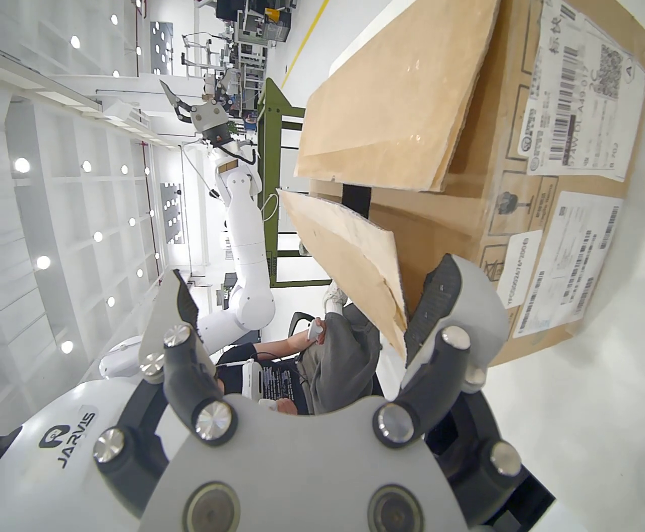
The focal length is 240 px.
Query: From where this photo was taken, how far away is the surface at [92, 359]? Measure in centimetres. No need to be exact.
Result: 442
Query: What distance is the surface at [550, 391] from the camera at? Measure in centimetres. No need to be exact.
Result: 21
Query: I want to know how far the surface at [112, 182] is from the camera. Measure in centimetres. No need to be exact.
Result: 533
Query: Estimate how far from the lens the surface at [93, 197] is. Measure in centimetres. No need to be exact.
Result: 477
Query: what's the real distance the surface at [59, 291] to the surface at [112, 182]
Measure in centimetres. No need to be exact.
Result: 271
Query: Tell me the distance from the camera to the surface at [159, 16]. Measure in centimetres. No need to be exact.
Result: 493
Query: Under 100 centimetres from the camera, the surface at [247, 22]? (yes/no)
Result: No.
